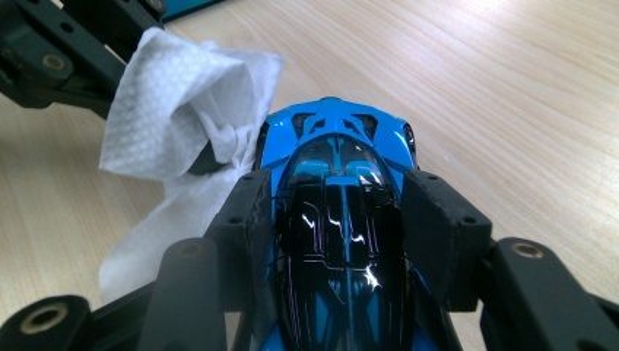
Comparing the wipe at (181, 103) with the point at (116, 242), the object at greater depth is the point at (116, 242).
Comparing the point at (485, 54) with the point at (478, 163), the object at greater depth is the point at (485, 54).
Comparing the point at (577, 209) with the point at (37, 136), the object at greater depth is the point at (37, 136).
